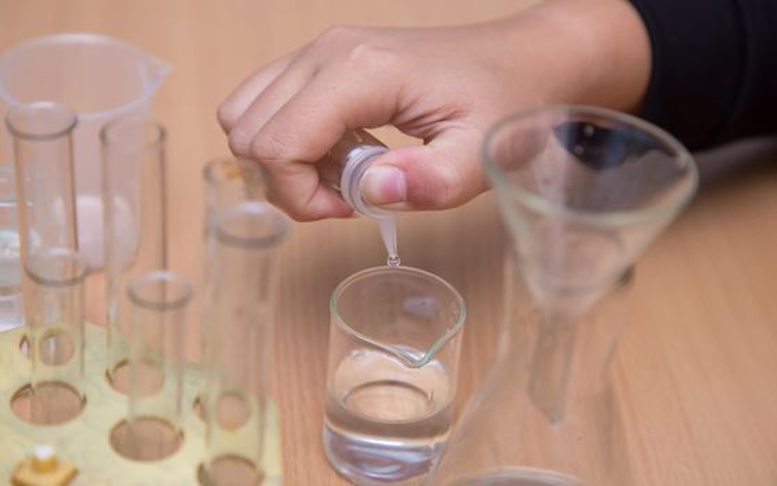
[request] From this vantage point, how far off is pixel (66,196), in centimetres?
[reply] About 58.8 cm.
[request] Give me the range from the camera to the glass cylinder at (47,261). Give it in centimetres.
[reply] 57.7 cm from the camera.
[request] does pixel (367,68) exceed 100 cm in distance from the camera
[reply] no
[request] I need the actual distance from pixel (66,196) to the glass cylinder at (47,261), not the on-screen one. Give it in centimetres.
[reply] About 2.4 cm apart.
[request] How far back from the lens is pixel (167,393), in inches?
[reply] It's 22.0 in away.
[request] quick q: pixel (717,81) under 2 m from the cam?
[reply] yes
